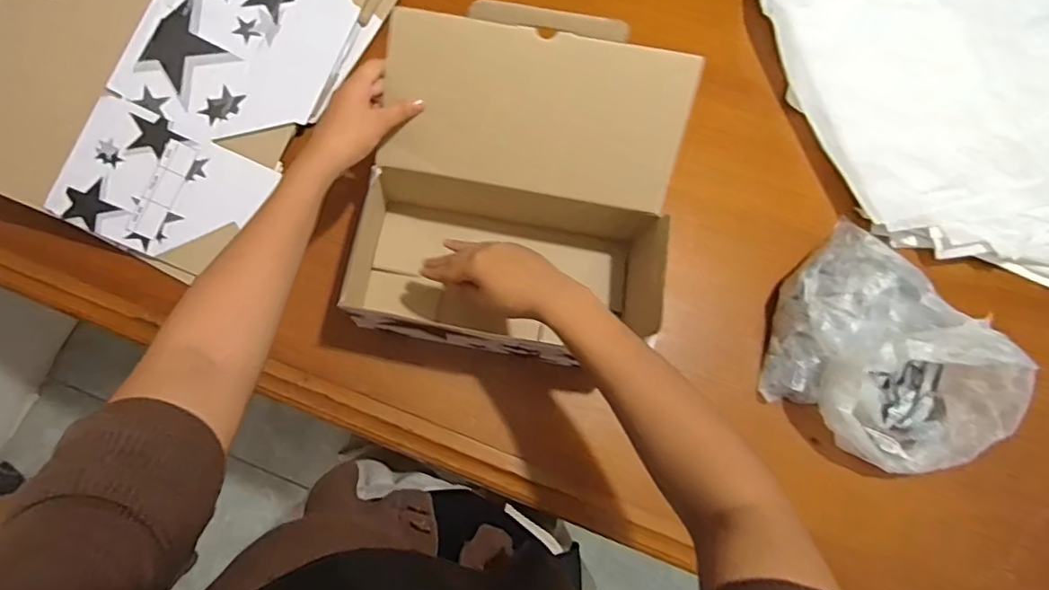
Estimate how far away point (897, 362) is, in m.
0.50
